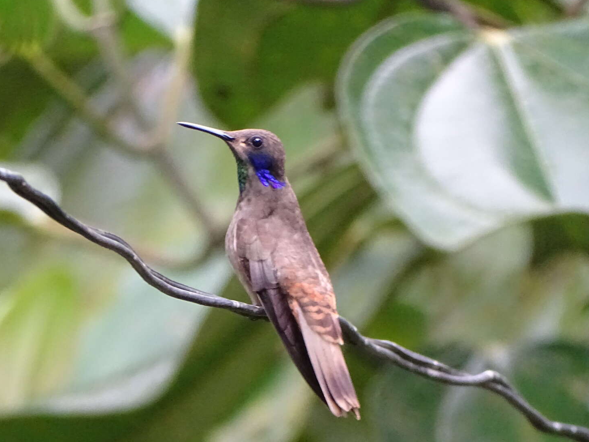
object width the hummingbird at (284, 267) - 26 mm.
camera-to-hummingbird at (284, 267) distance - 442 mm.
